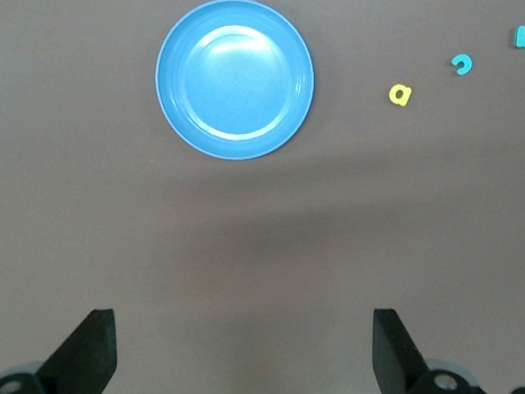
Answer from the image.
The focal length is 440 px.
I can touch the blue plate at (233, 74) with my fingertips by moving 0.04 meters to the left, 0.13 meters up and 0.40 meters forward.
